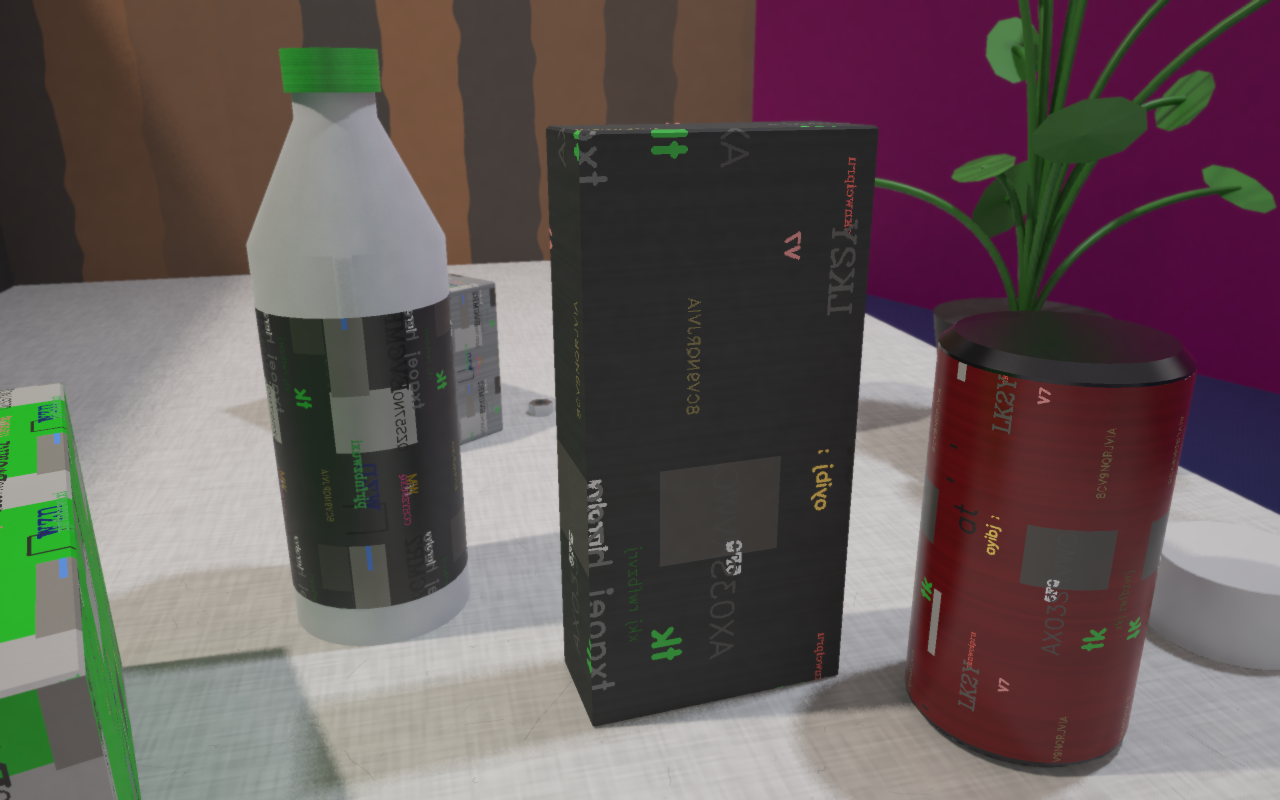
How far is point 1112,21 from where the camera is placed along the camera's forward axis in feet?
12.21

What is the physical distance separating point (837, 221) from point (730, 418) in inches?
2.48

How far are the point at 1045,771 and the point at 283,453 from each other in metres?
0.26

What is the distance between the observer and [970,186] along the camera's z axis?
14.507 feet

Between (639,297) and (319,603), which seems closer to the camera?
(639,297)

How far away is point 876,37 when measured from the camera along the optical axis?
474.2cm

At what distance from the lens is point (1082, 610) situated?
0.823 feet

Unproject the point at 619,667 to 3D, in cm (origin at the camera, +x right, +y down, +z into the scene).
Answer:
(-0.6, 8.1, 28.5)

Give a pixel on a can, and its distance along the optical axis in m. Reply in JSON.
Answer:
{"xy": [1043, 529], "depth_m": 0.246}

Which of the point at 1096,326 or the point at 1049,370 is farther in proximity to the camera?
the point at 1096,326

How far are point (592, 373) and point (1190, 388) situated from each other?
155 millimetres

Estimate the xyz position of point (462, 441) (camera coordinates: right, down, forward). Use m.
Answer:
(-0.098, 0.023, 0.517)

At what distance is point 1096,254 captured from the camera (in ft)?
12.96

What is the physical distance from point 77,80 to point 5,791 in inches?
37.25

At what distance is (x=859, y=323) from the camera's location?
27.5 cm

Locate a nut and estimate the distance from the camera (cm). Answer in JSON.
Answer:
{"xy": [540, 407], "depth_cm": 56.0}

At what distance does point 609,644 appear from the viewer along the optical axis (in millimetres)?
282

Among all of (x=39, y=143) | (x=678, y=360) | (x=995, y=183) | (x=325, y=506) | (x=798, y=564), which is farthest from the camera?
(x=39, y=143)

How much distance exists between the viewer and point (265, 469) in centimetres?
48.6
